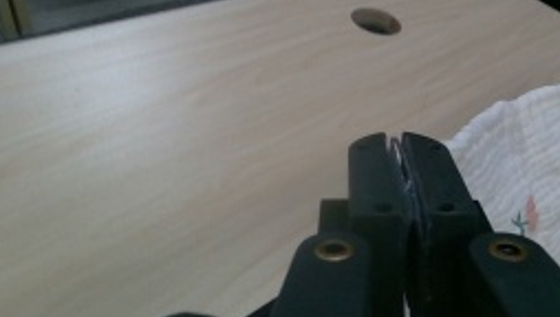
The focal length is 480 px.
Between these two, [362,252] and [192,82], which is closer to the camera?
[362,252]

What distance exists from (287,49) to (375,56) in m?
0.077

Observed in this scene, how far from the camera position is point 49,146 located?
11.39 inches

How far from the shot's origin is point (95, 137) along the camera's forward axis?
0.977ft

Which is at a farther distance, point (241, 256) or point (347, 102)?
point (347, 102)

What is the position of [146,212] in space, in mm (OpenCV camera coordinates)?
(-69, 28, 265)

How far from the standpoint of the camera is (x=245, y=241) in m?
0.259

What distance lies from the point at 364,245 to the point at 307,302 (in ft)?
0.048

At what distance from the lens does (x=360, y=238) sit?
0.073 metres

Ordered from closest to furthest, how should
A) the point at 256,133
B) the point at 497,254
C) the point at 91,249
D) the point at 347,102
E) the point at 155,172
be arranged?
1. the point at 497,254
2. the point at 91,249
3. the point at 155,172
4. the point at 256,133
5. the point at 347,102

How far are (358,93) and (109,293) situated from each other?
0.219 metres

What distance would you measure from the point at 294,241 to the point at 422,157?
0.177 metres

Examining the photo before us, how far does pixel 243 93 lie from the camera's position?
1.128 feet

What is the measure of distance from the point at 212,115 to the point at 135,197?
0.260 ft

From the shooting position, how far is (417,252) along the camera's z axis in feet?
0.258

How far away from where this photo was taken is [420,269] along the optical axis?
7.8 cm

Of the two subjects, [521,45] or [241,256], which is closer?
[241,256]

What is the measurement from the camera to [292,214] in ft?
0.901

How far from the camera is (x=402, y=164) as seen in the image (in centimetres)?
9.5

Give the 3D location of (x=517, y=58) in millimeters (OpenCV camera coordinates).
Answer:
(231, -98, 437)

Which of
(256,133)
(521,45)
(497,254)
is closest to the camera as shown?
(497,254)

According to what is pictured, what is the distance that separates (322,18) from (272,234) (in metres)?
0.243

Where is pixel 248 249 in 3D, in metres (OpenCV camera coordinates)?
(-0.016, 0.047, 0.256)
